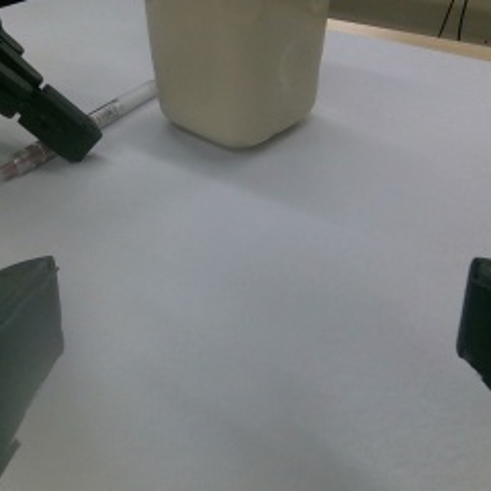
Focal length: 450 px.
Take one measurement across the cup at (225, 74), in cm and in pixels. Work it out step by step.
True size ≈ 9.3 cm
Edge pixels: (156, 74), (318, 74)
Size in pixels = 318 − 156 = 162 px
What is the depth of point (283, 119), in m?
0.26
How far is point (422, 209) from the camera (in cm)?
21.5
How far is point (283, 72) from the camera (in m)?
0.23
